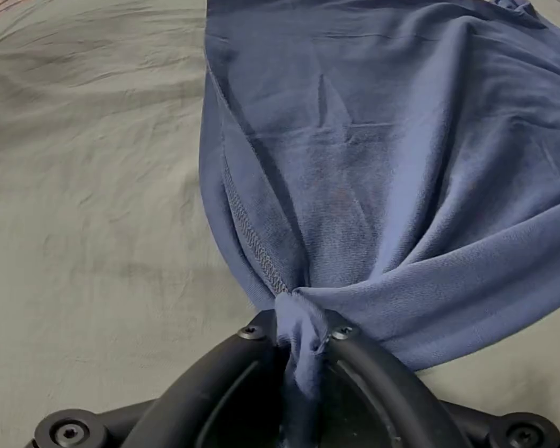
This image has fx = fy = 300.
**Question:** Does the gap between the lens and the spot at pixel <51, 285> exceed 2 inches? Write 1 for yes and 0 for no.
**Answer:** 1

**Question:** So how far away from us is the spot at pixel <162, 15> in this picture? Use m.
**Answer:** 0.281 meters

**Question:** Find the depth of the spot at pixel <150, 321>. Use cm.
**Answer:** 11.1 centimeters

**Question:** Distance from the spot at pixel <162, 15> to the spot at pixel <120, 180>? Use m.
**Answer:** 0.262 meters

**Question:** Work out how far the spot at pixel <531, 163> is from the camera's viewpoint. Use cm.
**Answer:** 14.8 centimeters

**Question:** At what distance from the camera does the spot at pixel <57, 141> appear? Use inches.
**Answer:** 6.6 inches

